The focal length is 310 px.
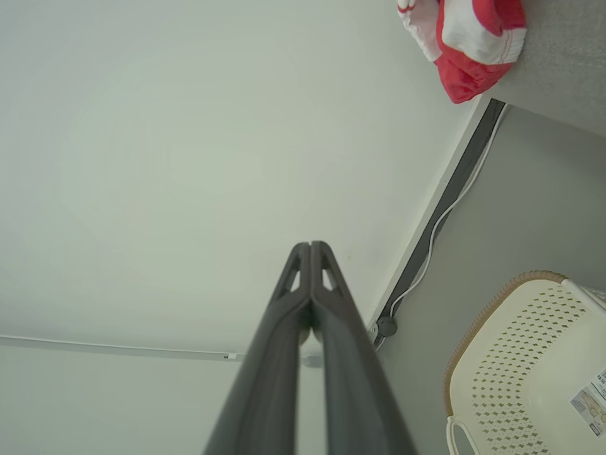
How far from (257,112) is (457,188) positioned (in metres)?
0.444

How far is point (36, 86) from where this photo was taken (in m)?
0.487

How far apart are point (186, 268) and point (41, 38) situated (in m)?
0.494

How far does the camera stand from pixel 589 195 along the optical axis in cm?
41.9

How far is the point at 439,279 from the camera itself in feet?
2.325

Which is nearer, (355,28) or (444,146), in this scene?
(355,28)

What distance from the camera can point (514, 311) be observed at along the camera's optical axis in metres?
0.411

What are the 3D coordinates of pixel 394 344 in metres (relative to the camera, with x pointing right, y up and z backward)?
(0.250, -0.318, -0.849)

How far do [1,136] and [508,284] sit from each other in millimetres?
827

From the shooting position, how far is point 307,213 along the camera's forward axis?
0.687 metres

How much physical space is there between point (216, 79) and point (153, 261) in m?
0.427

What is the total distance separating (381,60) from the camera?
535mm

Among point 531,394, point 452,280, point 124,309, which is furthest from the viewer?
point 124,309

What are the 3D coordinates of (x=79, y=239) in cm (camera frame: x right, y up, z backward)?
(-47.4, -2.5, -65.1)

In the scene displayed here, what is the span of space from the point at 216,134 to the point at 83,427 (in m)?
0.701

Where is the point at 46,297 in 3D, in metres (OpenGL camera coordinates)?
(-0.611, -0.168, -0.722)

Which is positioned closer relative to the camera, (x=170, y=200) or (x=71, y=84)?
(x=71, y=84)

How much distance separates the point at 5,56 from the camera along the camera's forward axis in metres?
0.456

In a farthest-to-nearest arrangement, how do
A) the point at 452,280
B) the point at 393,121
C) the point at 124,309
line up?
the point at 124,309 > the point at 452,280 > the point at 393,121

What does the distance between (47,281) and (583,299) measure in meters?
0.955

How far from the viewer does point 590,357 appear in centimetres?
39.0

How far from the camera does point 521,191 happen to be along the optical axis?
0.527 meters
